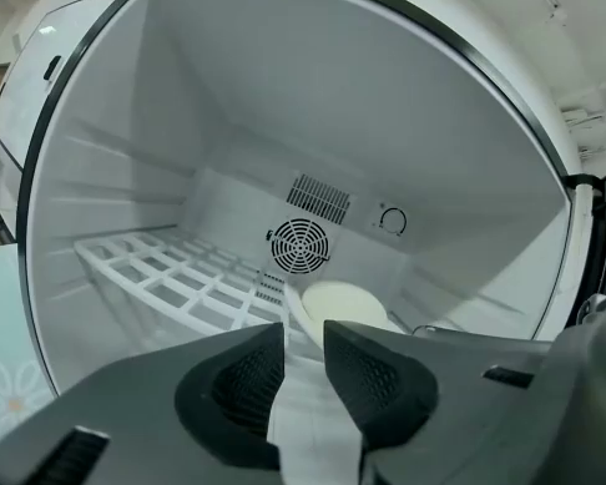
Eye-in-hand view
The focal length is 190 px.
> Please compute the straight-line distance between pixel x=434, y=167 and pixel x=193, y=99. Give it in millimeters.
roughly 249 mm
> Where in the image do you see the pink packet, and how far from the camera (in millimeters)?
not found
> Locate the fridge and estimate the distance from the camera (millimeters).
x=221, y=94, 160 mm
